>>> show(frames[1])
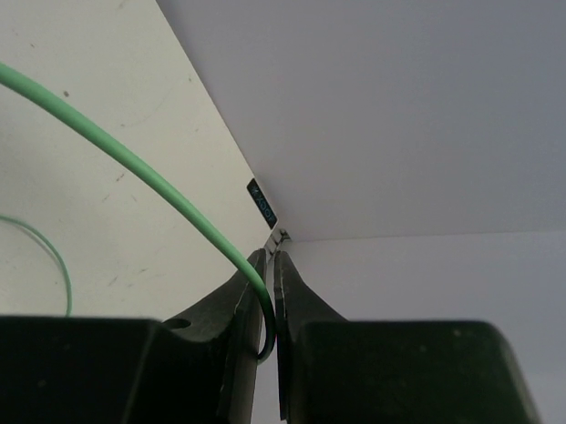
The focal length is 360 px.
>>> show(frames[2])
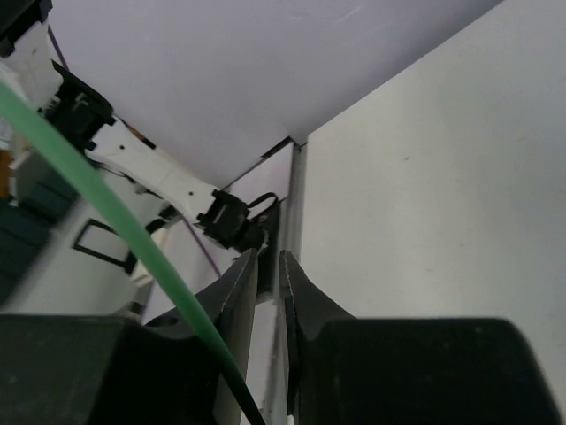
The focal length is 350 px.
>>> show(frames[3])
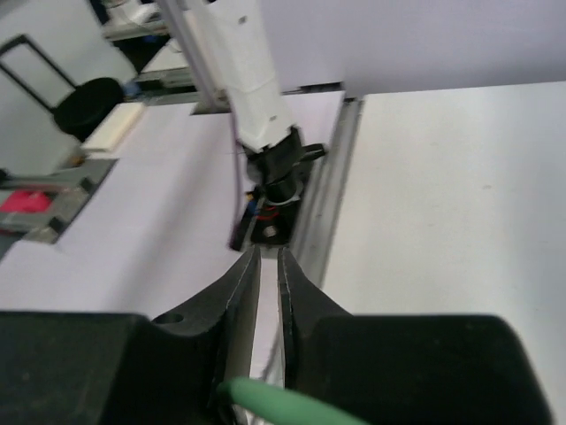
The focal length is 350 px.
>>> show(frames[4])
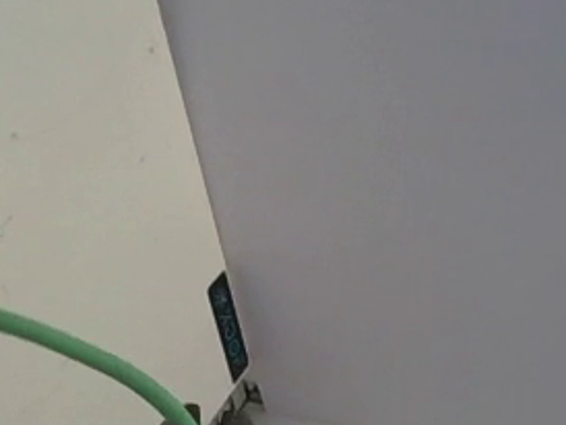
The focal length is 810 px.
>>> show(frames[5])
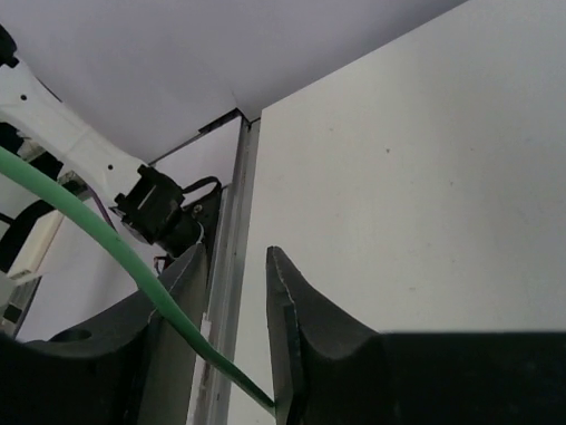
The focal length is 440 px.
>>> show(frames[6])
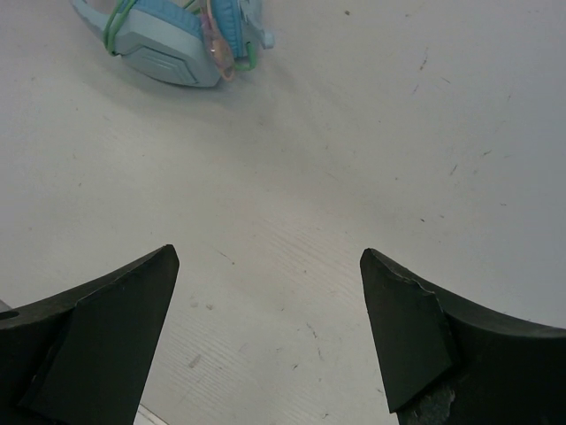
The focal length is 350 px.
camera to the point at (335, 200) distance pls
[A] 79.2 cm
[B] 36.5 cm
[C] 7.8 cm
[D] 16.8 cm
[B]
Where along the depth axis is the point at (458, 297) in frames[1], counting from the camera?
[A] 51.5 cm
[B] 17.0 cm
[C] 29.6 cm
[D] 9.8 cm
[A]
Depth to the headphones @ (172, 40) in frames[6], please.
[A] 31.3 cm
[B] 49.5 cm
[A]
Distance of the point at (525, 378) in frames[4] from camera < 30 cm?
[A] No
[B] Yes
[A]
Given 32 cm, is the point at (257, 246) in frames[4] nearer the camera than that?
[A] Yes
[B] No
[B]
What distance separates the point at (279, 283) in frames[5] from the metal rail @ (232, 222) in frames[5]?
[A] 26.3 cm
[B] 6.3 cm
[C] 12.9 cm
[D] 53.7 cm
[D]
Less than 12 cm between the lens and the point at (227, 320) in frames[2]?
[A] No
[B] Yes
[B]
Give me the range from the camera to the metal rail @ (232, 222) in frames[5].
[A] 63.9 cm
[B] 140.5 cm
[A]
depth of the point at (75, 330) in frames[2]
3.3 cm.
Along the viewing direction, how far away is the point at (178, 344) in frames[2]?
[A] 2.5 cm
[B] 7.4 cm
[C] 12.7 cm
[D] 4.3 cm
[D]
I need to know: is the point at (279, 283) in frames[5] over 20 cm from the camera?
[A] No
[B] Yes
[A]
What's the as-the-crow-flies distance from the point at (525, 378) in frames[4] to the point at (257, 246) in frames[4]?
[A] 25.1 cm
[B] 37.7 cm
[A]
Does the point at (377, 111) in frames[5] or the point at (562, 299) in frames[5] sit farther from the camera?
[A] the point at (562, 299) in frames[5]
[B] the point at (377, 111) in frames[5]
[B]
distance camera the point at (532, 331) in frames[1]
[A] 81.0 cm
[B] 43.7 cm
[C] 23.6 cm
[B]
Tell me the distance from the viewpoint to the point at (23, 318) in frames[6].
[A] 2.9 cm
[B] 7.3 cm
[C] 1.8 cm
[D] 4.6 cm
[B]
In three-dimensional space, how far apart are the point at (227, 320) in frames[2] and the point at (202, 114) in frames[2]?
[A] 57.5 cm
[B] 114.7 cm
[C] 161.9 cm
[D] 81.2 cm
[D]
